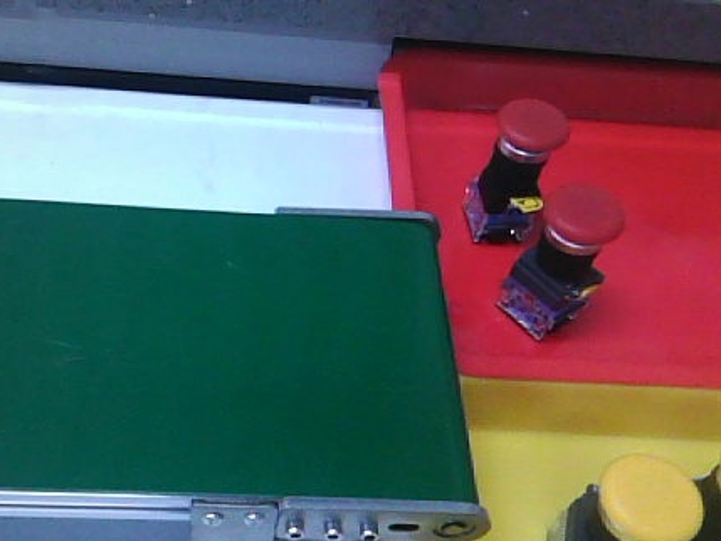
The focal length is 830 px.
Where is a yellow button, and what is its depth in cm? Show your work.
Pixel: (651, 503)
Edge pixels: (600, 501), (701, 501)
Span in the image = 701 - 600 = 101 px
True span ≈ 3.6 cm
Depth = focal length × true span / span in the image = 830 × 3.6 / 101 = 29.6 cm
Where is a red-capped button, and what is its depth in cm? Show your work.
Pixel: (531, 125)
Edge pixels: (499, 126), (567, 126)
Span in the image = 567 - 499 = 68 px
True span ≈ 3.5 cm
Depth = focal length × true span / span in the image = 830 × 3.5 / 68 = 42.7 cm
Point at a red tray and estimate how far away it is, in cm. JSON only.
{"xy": [691, 143], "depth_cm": 55.3}
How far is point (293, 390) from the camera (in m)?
0.340
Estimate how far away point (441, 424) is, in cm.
33.4
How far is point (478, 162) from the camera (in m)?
0.531
